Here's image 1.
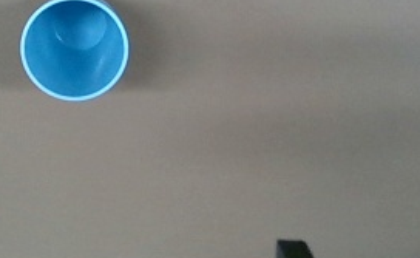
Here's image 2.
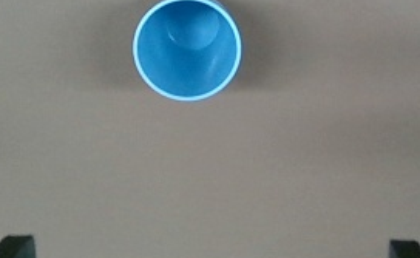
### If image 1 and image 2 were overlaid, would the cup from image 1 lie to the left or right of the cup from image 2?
Left.

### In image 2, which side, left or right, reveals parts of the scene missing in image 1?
Left.

